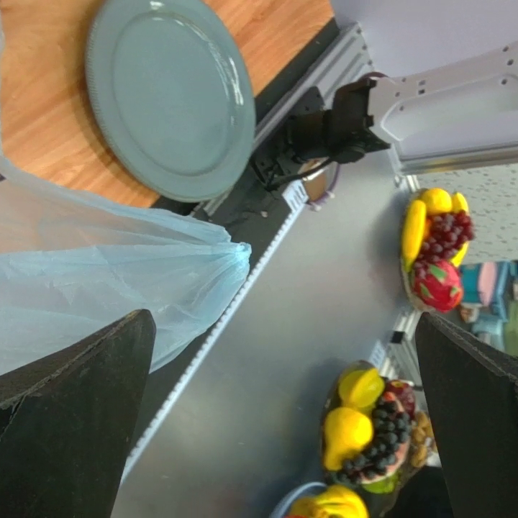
Along the approach vector, what's the offset from the TCP to the plate at (169, 83)?
Answer:
Approx. 0.371 m.
To center the gripper on the plate at (169, 83), go left or right?
Answer:
Looks like left.
